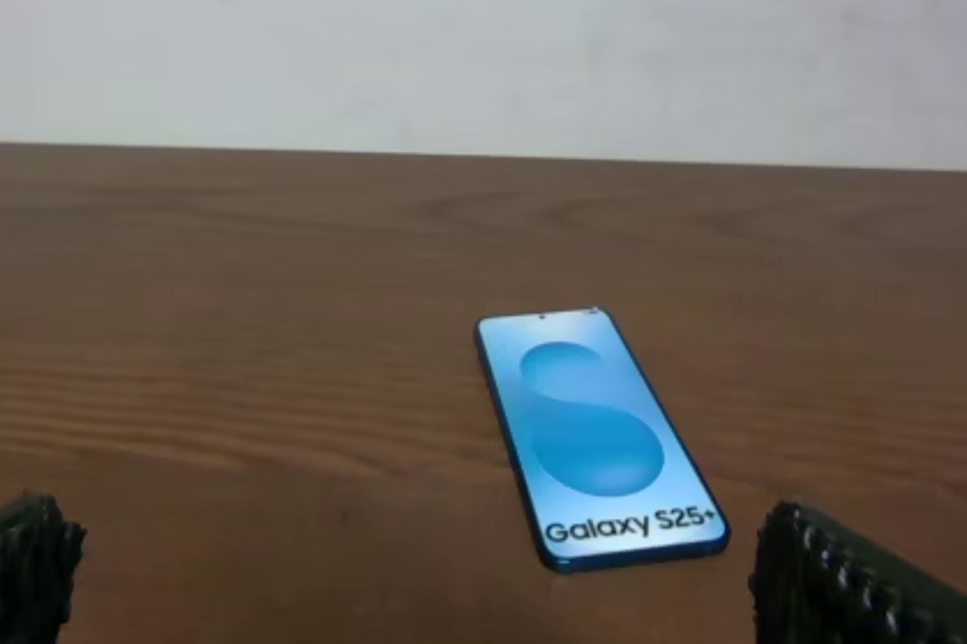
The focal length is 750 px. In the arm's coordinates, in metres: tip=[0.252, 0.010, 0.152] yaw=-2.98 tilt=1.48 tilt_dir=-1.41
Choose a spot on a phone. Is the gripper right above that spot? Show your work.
Phone: pixel (624, 506)
Where the gripper would land: below the image
Gap right in the image ≈ 0.082 m
Gap up in the image ≈ 0.144 m
Image right, in the arm's axes = (cos(yaw), sin(yaw)) = (cos(-2.98), sin(-2.98)) = (-0.987, -0.161)
Image up, in the arm's axes = (-sin(yaw), cos(yaw)) = (0.161, -0.987)
Move = gap right × image right + gap up × image up = 0.082 × (-0.987, -0.161) + 0.144 × (0.161, -0.987) = (-0.058, -0.155) m
New position = tip + move = (0.252, 0.010) + (-0.058, -0.155) = (0.194, -0.145) m
Length of the move = √((-0.058)² + (-0.155)²) = 0.165 m
Lined up (within 0.02 m)? 0.165 ≥ 0.02, so no
